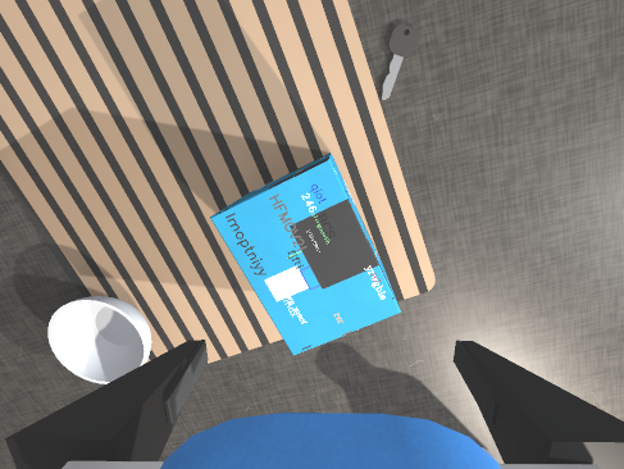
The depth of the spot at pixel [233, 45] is 234 millimeters.
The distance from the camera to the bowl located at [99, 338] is 312 millimeters.
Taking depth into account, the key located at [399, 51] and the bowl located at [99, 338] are 366 millimeters apart.
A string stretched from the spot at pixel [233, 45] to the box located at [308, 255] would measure 168 millimeters.
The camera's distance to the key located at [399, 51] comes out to 224 millimeters.
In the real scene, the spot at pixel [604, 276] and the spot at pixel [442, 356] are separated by 159 millimeters, point to point.
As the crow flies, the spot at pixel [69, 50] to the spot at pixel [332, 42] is 196 millimeters.
